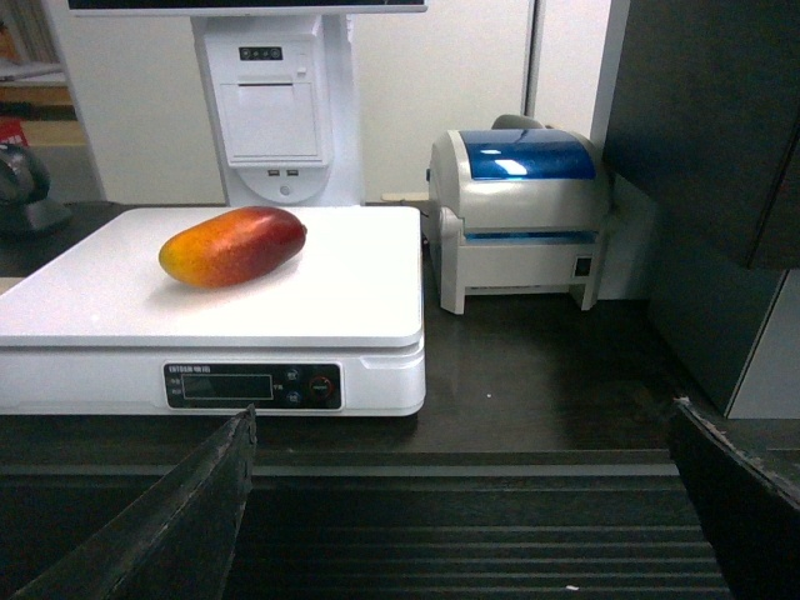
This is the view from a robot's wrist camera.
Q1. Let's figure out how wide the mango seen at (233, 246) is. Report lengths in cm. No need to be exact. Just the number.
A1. 6

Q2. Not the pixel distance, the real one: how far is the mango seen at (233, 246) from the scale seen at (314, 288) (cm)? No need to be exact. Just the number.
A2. 7

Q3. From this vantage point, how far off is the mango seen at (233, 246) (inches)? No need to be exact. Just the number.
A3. 16

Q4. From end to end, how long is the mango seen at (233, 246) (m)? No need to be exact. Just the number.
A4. 0.12

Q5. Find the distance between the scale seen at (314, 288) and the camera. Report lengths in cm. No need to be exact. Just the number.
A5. 43

